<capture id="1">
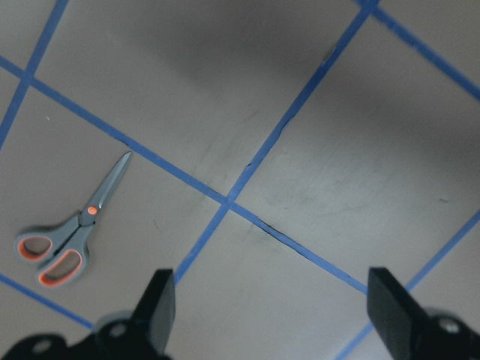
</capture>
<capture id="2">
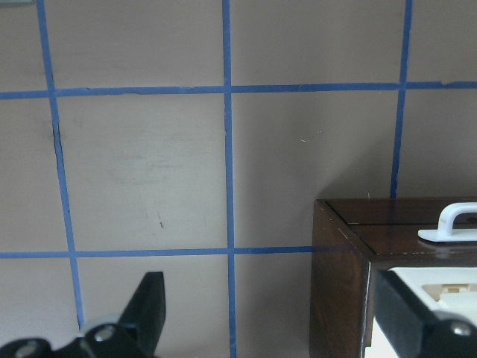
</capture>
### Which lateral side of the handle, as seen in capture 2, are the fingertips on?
Left.

